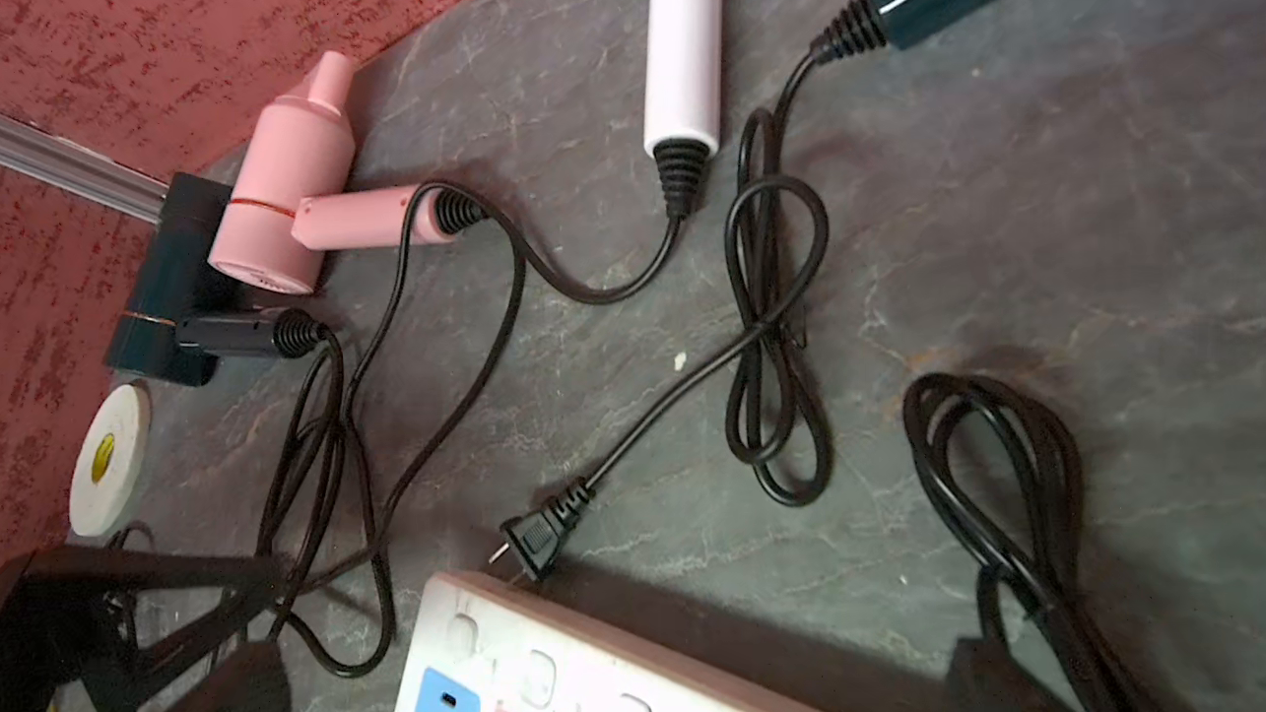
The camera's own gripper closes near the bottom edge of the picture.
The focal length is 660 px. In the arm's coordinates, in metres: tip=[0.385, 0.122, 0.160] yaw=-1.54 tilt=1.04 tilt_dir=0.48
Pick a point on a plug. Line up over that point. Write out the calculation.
Plug: pixel (538, 531)
Where the gripper would land: (903, 663)
Error right in the picture: about -0.140 m
Error up in the picture: about 0.044 m
Picture right, in the arm's axes = (cos(yaw), sin(yaw)) = (cos(-1.54), sin(-1.54)) = (0.031, -1.000)
Picture up, in the arm's axes = (-sin(yaw), cos(yaw)) = (1.000, 0.031)
Move = error right * picture right + error up * picture up = -0.140 * (0.031, -1.000) + 0.044 * (1.000, 0.031) = (0.040, 0.141) m
Goal = tip + move = (0.385, 0.122) + (0.040, 0.141) = (0.425, 0.263) m
Length of the move = sqrt(0.040^2 + 0.141^2) = 0.147 m
Lined up before the move (within 0.02 m)? 0.147 >= 0.02, so no
